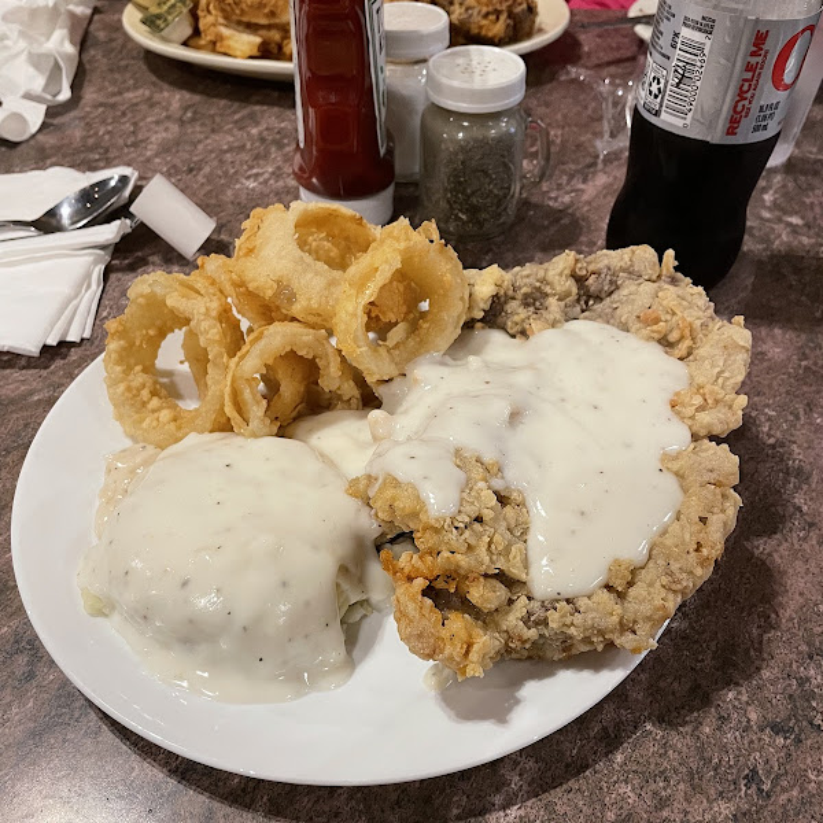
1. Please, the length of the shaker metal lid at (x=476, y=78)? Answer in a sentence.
The object referred to as the shaker metal lid at (x=476, y=78) is roughly 4.6 centimeters long.
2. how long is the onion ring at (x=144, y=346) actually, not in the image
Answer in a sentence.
Along its longest axis, the onion ring at (x=144, y=346) measures 6.9 centimeters.
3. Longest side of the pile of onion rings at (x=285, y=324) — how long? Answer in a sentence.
Measured end to end, the pile of onion rings at (x=285, y=324) is approximately 14.7 centimeters.
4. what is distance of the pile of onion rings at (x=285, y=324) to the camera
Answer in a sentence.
Looking through the camera, the pile of onion rings at (x=285, y=324) is about 45.8 centimeters away.
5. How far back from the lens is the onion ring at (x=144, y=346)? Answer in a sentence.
The camera sees the onion ring at (x=144, y=346) at a depth of 49.0 centimeters.
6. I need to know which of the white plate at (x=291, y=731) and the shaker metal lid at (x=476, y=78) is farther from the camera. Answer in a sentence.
Between the white plate at (x=291, y=731) and the shaker metal lid at (x=476, y=78), the object deeper in the scene is the shaker metal lid.
